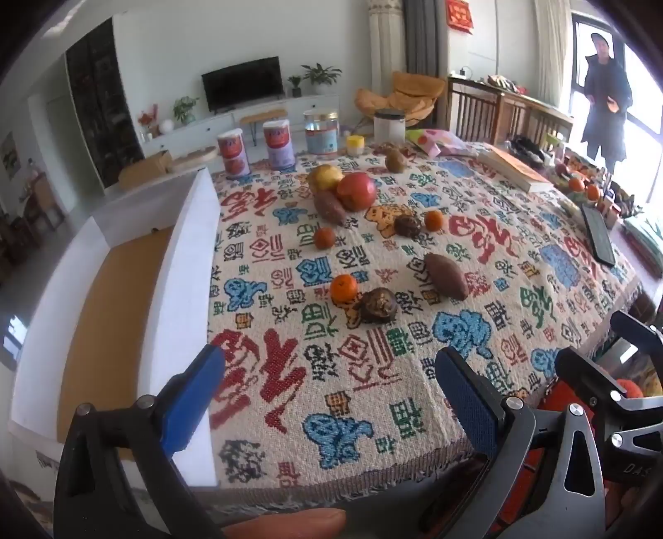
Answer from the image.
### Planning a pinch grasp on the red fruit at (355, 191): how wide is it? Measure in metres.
0.064 m

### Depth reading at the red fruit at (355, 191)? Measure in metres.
0.392 m

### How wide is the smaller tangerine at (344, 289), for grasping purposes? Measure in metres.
0.032 m

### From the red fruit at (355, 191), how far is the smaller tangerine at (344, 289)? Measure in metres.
0.183 m

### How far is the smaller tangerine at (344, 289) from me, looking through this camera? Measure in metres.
0.289 m

